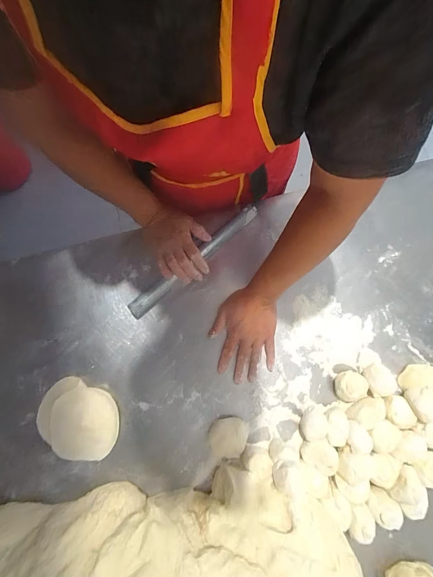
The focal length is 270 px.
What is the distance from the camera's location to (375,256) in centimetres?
52.7

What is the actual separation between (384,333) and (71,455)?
57.6 cm

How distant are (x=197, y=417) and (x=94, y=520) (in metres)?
0.191

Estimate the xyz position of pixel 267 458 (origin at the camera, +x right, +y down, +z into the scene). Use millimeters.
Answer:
(81, 268, 431)

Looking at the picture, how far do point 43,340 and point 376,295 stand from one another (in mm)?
622

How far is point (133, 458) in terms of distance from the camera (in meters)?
0.456

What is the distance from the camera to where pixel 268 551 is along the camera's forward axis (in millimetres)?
359

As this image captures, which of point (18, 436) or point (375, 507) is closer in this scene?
point (375, 507)

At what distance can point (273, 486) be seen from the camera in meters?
0.409

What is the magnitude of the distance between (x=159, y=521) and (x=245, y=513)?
120mm

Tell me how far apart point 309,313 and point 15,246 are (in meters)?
1.473

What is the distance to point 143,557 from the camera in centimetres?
34.7

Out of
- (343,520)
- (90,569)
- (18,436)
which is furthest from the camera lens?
(18,436)

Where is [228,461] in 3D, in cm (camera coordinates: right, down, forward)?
(2.0, 28.8, 45.4)

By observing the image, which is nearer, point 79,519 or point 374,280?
point 79,519

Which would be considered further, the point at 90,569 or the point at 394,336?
the point at 394,336

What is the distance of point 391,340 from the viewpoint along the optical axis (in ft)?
1.608

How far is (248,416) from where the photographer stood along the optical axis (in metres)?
0.463

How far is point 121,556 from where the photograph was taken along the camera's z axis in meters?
0.348

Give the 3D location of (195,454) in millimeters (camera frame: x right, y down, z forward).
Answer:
(-34, 276, 454)

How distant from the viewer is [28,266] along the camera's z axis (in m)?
0.547

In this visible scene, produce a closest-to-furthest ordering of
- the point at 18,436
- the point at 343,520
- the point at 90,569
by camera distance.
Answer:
the point at 90,569 < the point at 343,520 < the point at 18,436

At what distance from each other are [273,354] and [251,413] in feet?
0.349
